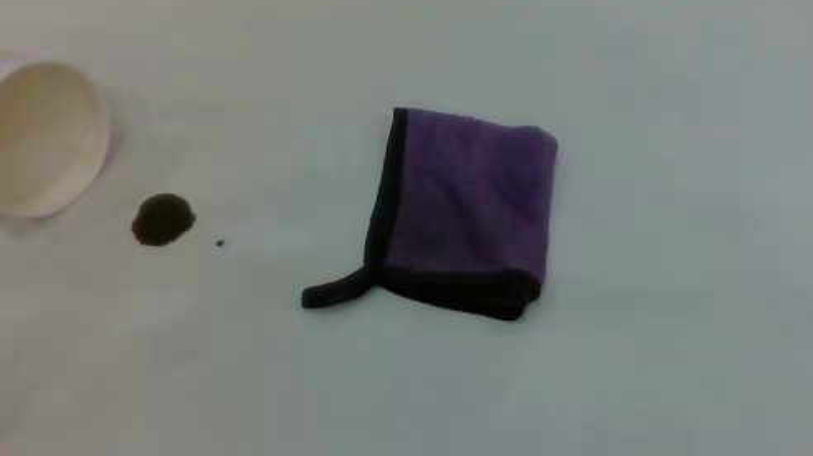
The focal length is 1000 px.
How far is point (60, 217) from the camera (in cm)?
58.6
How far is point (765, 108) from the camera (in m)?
0.610
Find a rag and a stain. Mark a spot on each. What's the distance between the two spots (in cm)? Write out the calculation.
Rag: at (465, 212), depth ≈ 57.4 cm
Stain: at (162, 220), depth ≈ 58.4 cm
Difference across the image ≈ 17.5 cm
Depth difference = 58.4 - 57.4 = 1.0 cm
Distance = sqrt(difference across the image^2 + depth difference^2) = sqrt(17.5^2 + 1.0^2) = 17.5 cm
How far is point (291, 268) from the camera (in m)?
0.564
